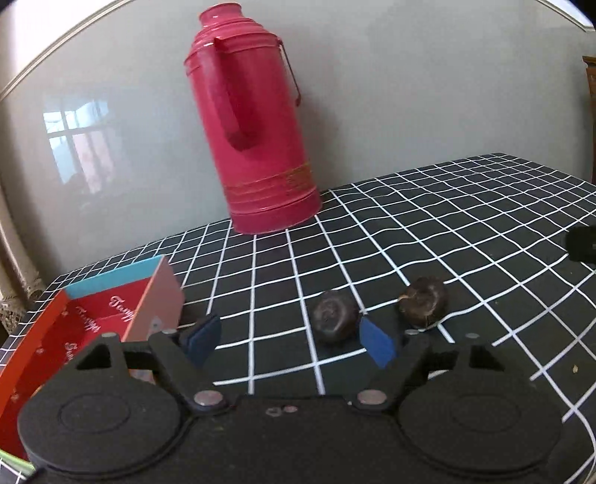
From the lens, the black-and-white checked tablecloth @ (x=465, y=231) is about 10.5 inches away.
Going straight from the tall red thermos @ (x=253, y=130) to the spot at pixel (x=242, y=51) covers 4.3 inches.
The depth of the spot at pixel (x=180, y=315) is 10.3 inches.
Relative to the camera, the open red box @ (x=93, y=324) sits at a depth of 10.7 inches.
The scene depth at the tall red thermos @ (x=253, y=130) is 12.8 inches.
Of the spot at pixel (x=242, y=51) and the spot at pixel (x=447, y=195), nearest the camera position is the spot at pixel (x=242, y=51).
